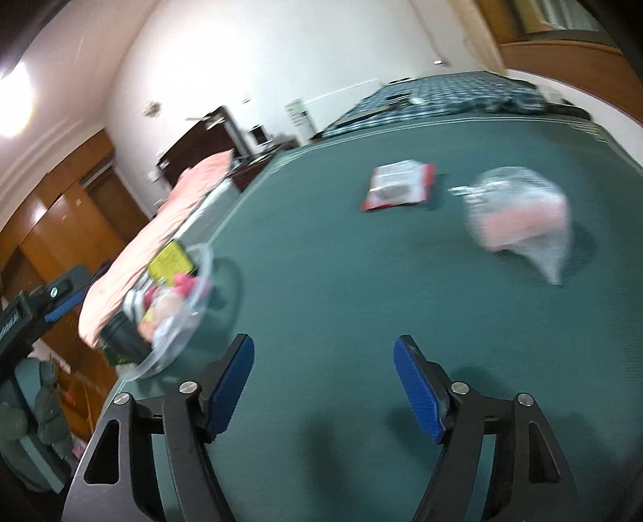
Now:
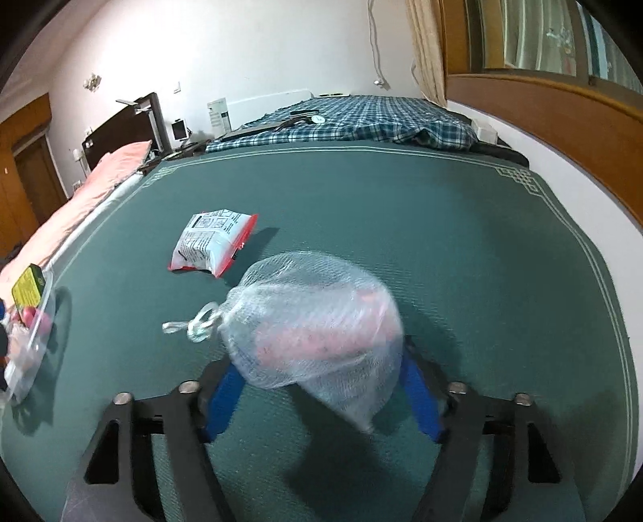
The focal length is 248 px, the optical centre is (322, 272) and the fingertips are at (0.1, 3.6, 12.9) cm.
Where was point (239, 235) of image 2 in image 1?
[426, 176]
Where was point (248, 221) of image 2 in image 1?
[428, 168]
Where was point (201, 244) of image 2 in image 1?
[402, 182]
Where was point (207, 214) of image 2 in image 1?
[389, 165]
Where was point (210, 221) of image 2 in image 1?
[398, 168]
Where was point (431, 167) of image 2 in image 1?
[524, 128]
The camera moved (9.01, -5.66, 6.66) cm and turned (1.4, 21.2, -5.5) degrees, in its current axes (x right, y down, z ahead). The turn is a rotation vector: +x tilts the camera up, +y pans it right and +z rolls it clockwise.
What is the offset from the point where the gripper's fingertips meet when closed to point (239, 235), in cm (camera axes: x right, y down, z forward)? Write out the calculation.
Same point in image 1: (426, 176)
Lens distortion: too large to triangulate
Estimated depth: about 18.5 cm
Right of the camera: about -6.5 cm
Down from the camera: about -2.9 cm
Offset = (right, down, depth) - fingertips = (-6.5, -2.9, 18.5) - (0.1, 3.6, 12.9) = (-6.6, -6.5, 5.6) cm
Would closing now pinch that exact spot? no
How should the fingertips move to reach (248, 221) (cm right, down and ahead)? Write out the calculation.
Same point in image 1: (428, 168)
Lens distortion: too large to triangulate
Estimated depth: about 19.5 cm
Right of the camera: about -6.0 cm
Down from the camera: about -4.2 cm
Offset = (right, down, depth) - fingertips = (-6.0, -4.2, 19.5) - (0.1, 3.6, 12.9) = (-6.1, -7.8, 6.6) cm
Would closing now pinch that exact spot? no
